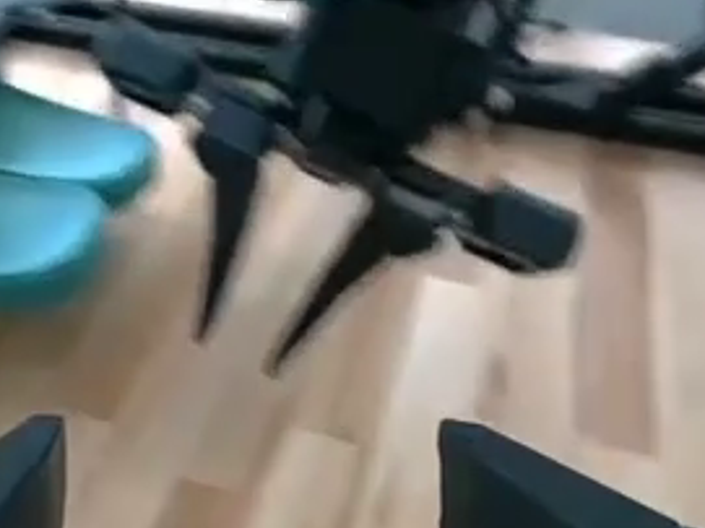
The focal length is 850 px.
By my estimate, the surface at [214, 178] is thirty-two centimetres from the camera.
Measured in 3D, the distance from the surface at [610, 435] to the surface at [505, 399] is six centimetres.
Going straight from the surface at [271, 518] to the surface at [498, 14] covers twenty-five centimetres.
When the surface at [498, 14] and the surface at [81, 128] are compared by distance to the camera, the closer is the surface at [498, 14].
